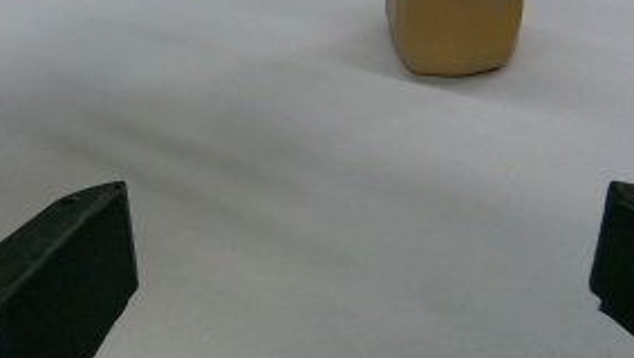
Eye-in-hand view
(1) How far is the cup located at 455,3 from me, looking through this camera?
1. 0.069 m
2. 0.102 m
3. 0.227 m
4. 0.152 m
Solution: 3. 0.227 m
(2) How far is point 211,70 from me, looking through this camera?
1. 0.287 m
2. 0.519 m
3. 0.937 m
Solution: 1. 0.287 m
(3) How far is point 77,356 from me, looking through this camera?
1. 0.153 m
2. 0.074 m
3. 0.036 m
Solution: 2. 0.074 m
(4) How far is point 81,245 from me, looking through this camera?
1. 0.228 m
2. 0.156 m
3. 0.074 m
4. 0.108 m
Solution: 3. 0.074 m
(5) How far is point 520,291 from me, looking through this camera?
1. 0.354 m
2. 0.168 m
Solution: 2. 0.168 m
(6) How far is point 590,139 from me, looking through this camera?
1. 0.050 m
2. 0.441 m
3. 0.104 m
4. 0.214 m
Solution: 4. 0.214 m
